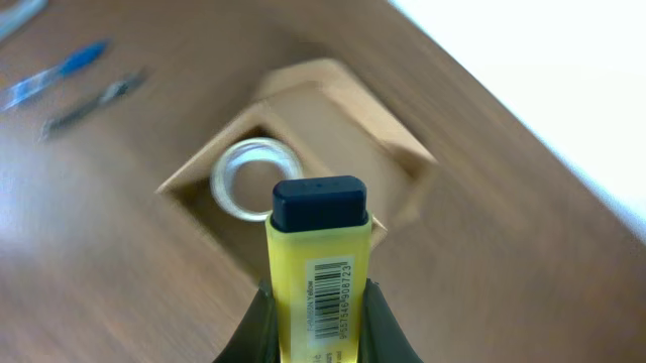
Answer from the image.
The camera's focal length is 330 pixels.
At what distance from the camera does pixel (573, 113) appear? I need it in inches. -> Approx. 17.0 in
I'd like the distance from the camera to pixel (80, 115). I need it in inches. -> Approx. 16.5 in
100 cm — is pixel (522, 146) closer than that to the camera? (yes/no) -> Yes
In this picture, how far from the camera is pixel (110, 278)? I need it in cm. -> Approx. 39.1 cm
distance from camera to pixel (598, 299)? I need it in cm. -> Approx. 46.5 cm
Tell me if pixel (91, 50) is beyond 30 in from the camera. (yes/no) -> No
